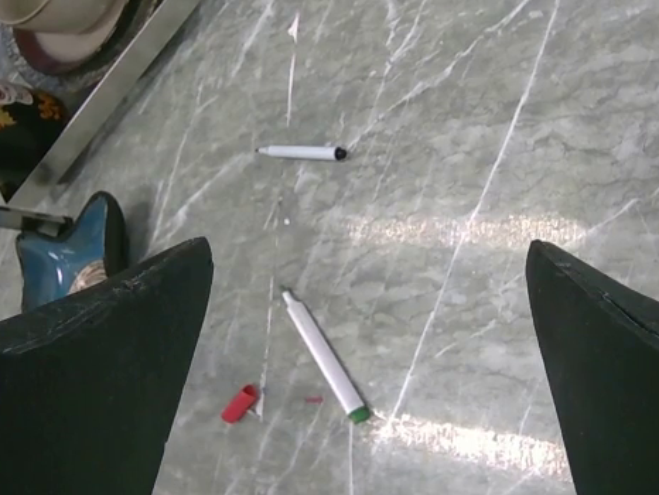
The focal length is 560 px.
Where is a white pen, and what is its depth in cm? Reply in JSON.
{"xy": [316, 344], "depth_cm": 38.3}
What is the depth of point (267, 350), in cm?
41.4
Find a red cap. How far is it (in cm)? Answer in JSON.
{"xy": [248, 395], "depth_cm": 40.6}
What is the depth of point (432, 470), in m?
0.333
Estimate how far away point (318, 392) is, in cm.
38.4
